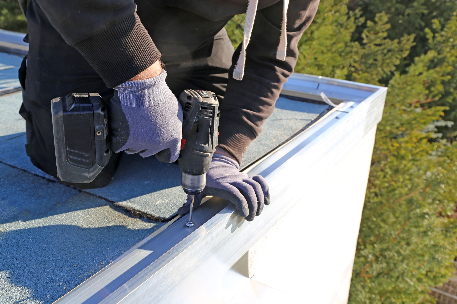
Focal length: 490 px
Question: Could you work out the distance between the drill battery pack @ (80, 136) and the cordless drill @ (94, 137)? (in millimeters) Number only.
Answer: 18

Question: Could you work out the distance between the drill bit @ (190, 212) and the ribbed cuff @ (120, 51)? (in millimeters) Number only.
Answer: 238

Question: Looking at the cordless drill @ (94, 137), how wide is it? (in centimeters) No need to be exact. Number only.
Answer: 21

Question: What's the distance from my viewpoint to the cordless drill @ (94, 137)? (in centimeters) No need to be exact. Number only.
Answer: 65

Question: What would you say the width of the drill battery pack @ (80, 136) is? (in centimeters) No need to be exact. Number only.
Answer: 7

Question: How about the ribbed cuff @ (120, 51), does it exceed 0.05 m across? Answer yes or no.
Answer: yes

